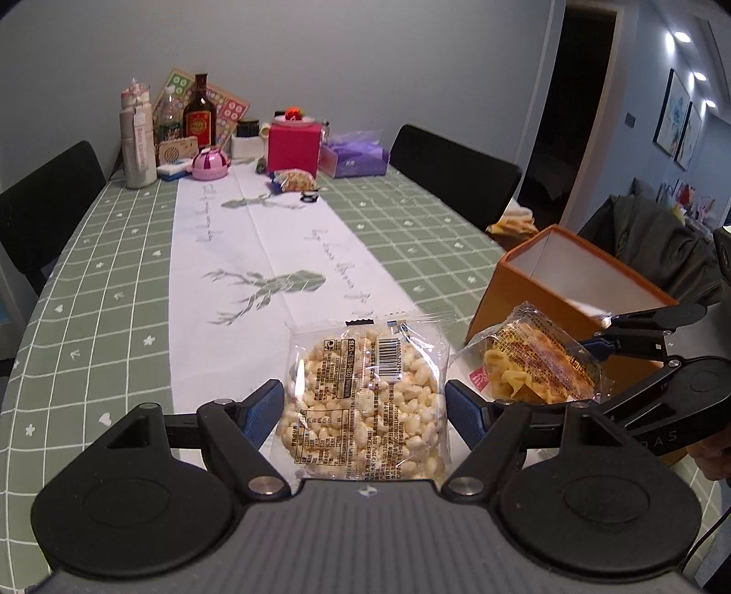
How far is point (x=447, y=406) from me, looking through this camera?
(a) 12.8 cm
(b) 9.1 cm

(a)

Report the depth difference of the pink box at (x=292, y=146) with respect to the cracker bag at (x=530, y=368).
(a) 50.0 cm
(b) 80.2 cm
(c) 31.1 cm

(a)

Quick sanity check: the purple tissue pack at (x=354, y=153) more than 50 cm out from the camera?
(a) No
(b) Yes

(b)

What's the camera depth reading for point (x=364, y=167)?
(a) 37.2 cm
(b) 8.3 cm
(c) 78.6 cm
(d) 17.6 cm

(c)

